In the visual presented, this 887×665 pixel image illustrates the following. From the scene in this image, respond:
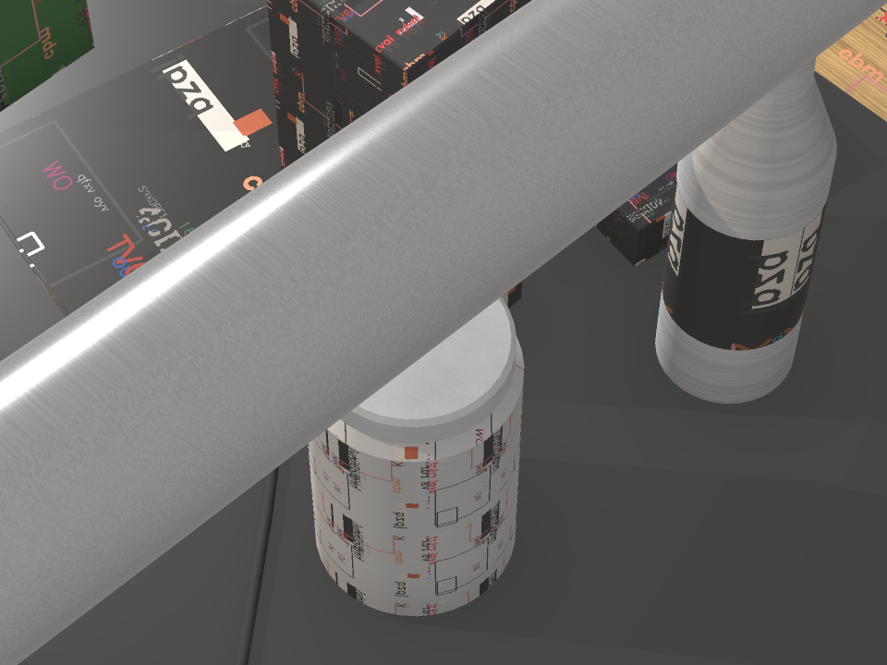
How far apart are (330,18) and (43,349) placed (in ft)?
1.342

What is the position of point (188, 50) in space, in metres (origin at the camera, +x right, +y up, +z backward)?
(-0.119, 0.132, -1.142)

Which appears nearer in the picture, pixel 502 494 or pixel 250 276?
pixel 250 276

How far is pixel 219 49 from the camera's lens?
114.3 cm

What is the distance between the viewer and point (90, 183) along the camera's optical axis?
1.097 meters

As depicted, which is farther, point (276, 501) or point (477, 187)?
point (276, 501)

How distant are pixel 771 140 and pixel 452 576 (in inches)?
8.23

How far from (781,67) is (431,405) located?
29.8 centimetres

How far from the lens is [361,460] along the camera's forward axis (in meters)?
0.888

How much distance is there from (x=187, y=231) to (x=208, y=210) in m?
0.015

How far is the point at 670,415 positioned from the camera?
1.038 meters

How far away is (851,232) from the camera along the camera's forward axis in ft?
3.588

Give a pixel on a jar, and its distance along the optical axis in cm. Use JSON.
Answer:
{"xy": [426, 476], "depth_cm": 88.9}

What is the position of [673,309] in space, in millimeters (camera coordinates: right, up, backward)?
(95, 9, -1012)

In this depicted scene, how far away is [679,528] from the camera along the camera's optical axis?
100.6 cm

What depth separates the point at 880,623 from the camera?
0.981m

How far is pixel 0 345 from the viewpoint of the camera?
41.63 inches

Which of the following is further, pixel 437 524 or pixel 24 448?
pixel 437 524
